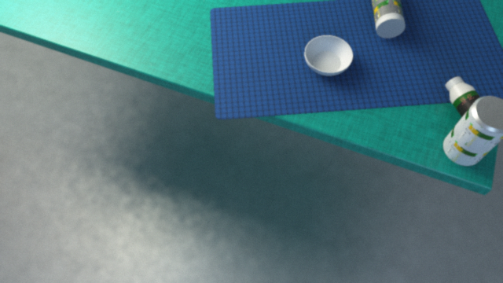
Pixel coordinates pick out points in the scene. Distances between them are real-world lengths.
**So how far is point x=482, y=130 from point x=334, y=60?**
approx. 307 mm

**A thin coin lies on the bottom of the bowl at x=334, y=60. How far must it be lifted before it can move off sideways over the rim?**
approx. 26 mm

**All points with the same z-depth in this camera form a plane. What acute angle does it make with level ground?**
approx. 29 deg

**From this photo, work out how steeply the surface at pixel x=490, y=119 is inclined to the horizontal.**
approx. 0 deg

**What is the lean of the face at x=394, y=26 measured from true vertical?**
approx. 0 deg

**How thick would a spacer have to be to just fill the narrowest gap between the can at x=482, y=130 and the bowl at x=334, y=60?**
approx. 214 mm

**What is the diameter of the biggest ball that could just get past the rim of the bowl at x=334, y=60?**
approx. 89 mm

